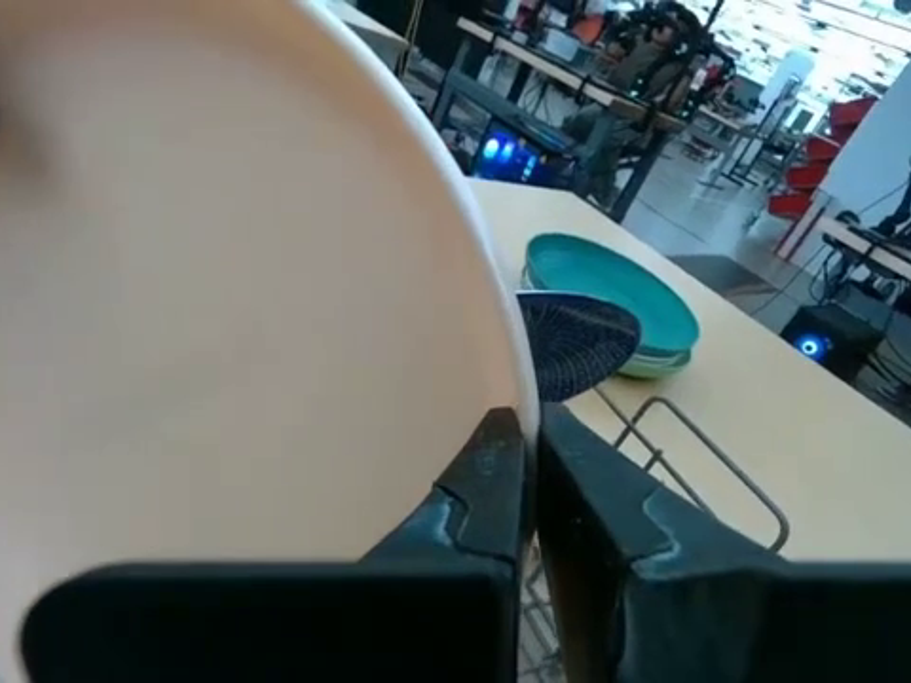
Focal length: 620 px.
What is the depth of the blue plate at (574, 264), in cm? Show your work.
True size ≈ 25.9 cm
Edges: (531, 240), (693, 346)
Size in the image = √((693 - 531)² + (346 - 240)²) = 194 px
Distance = focal length × true size / size in the image = 620 × 25.9 / 194 = 82.8 cm
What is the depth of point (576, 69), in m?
3.421
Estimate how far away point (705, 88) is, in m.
3.706
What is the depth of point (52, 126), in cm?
12.5
